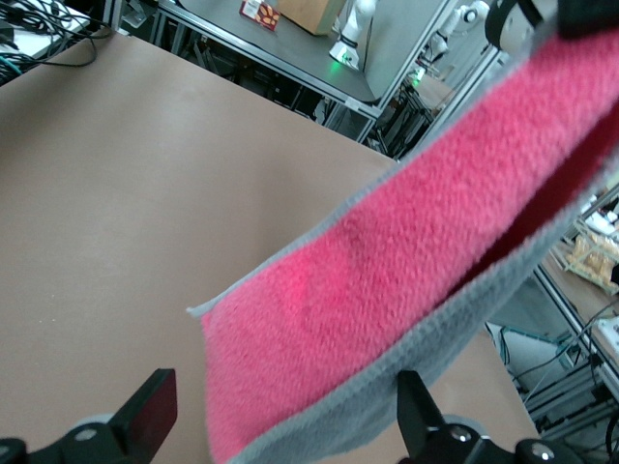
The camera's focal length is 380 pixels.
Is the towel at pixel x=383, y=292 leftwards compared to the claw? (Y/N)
N
